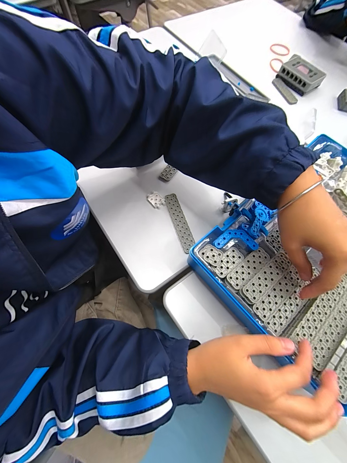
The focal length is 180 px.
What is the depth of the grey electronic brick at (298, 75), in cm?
50.6
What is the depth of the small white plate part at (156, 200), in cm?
36.6
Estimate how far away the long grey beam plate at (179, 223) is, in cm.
35.1
